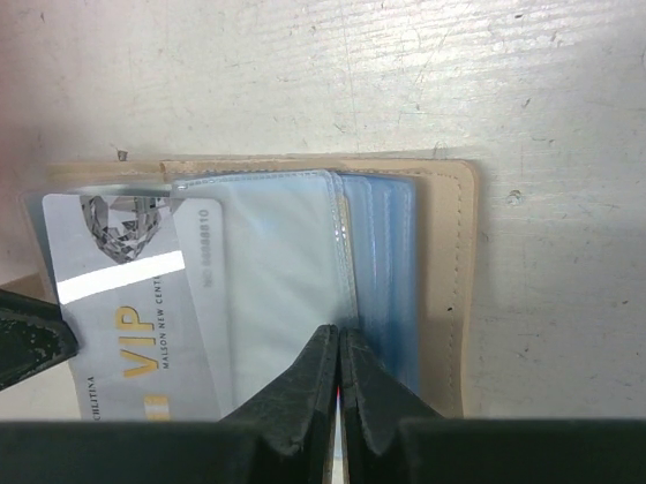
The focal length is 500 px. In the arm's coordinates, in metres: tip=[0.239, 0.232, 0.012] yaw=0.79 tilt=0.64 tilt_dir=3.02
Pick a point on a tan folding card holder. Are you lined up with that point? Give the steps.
Tan folding card holder: at (445, 178)
Where the gripper would land if it went straight down: (351, 324)
Error right in the picture ≈ 0.027 m
Error up in the picture ≈ 0.048 m
Picture right, in the arm's axes = (cos(yaw), sin(yaw)) = (cos(0.79), sin(0.79)) = (0.704, 0.710)
Picture up, in the arm's axes = (-sin(yaw), cos(yaw)) = (-0.710, 0.704)
Move = error right × picture right + error up × picture up = 0.027 × (0.704, 0.710) + 0.048 × (-0.710, 0.704) = (-0.015, 0.053) m
Goal = tip + move = (0.239, 0.232) + (-0.015, 0.053) = (0.224, 0.285) m
Distance to move = √((-0.015)² + 0.053²) = 0.055 m
Lined up (within 0.02 m)? 0.055 ≥ 0.02, so no
